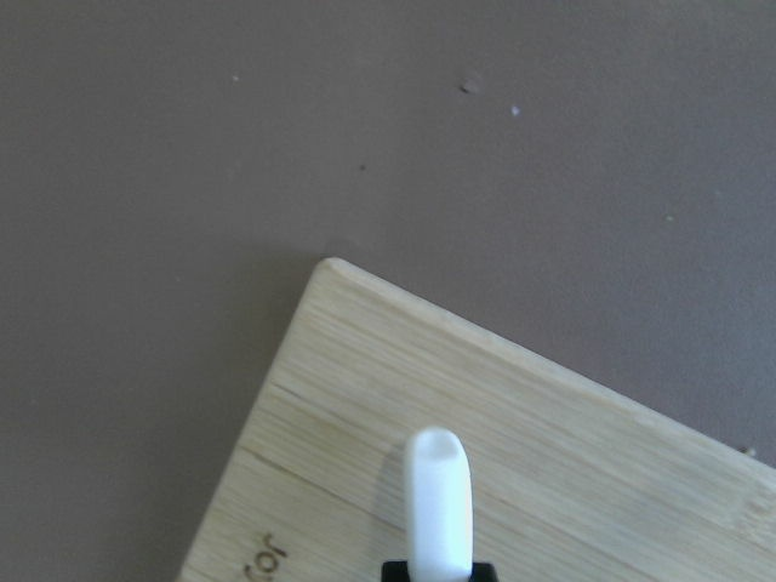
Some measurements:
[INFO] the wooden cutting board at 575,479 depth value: 16 cm
